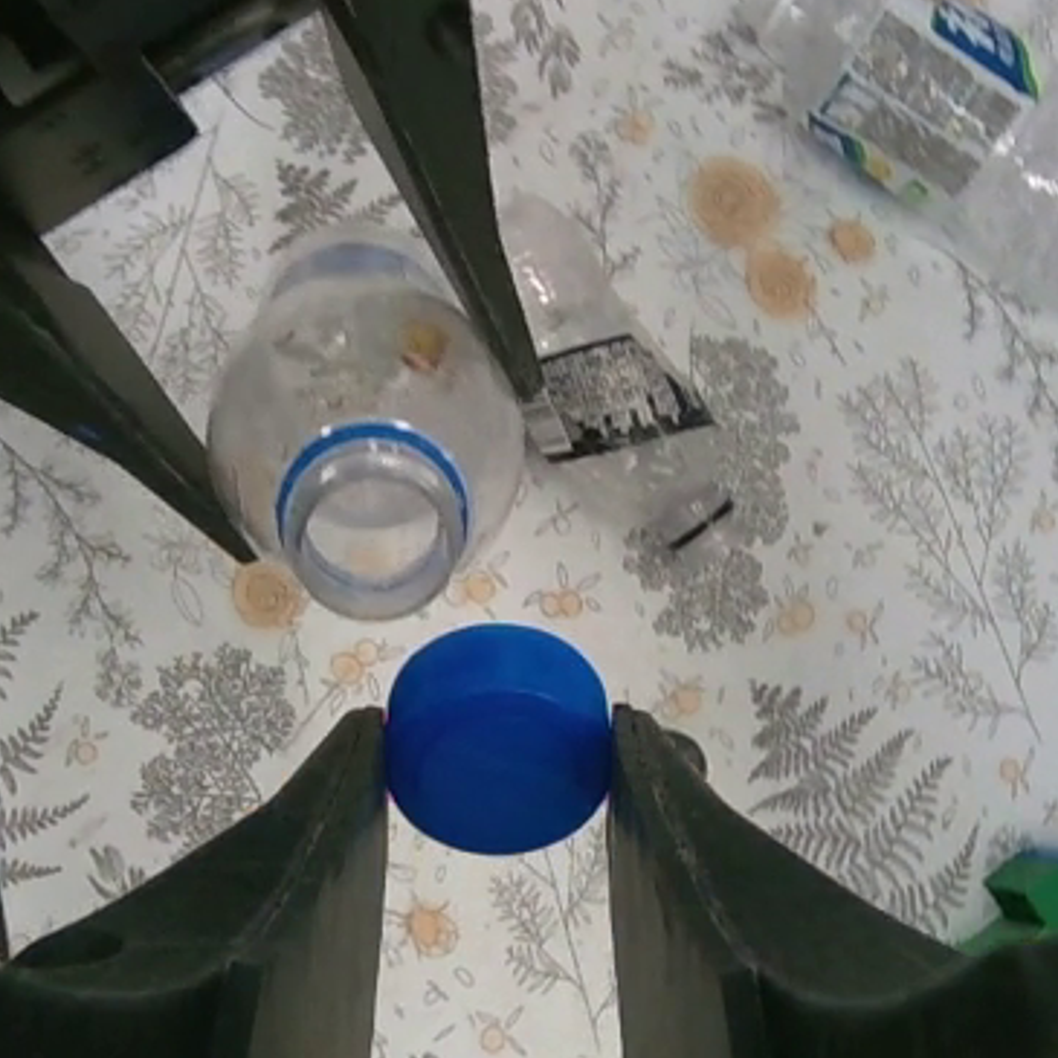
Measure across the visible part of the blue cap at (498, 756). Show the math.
Actual span ≈ 3.0 cm
Endpoints: (498, 624), (498, 853)
Apparent span = 853 - 624 = 229 px
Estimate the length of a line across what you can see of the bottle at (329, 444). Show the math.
Actual span ≈ 5.5 cm
Endpoints: (233, 509), (481, 343)
Apparent span = sqrt((481 - 233)^2 + (509 - 343)^2) = 298 px
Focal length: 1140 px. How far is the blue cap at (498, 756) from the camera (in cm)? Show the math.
Distance = focal length * actual span / apparent span = 1140 * 3.0 / 229 = 14.9 cm
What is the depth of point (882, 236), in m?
0.493
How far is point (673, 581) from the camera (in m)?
0.462
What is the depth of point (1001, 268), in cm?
49.6
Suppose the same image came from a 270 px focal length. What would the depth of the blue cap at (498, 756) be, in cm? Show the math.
Distance = focal length * actual span / apparent span = 270 * 3.0 / 229 = 3.5 cm
